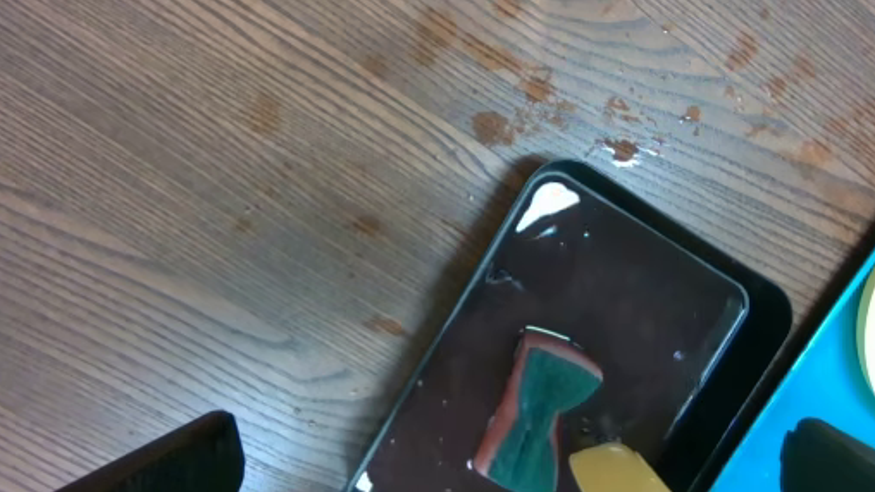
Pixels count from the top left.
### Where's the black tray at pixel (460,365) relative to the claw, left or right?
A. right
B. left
B

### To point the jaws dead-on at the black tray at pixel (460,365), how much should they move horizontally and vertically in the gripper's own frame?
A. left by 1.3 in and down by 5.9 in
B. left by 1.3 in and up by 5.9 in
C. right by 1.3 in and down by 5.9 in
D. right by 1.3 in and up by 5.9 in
A

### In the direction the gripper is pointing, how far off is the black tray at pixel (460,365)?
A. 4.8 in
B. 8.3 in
B

